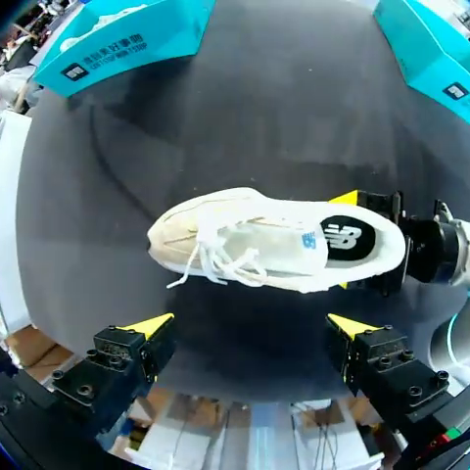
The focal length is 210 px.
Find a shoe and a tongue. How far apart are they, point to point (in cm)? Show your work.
Shoe: pixel (251, 239), depth ≈ 19.5 cm
Tongue: pixel (290, 250), depth ≈ 19.5 cm
Gap across the image ≈ 3.9 cm
Depth gap = 19.5 - 19.5 = 0.0 cm
Straight-line distance = √(gap across the image² + depth gap²) = √(3.9² + 0.0²) = 3.9 cm
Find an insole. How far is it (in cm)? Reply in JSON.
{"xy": [352, 239], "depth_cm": 23.4}
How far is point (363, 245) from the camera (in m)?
0.230
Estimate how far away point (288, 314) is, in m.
0.290
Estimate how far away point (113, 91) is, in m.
0.259
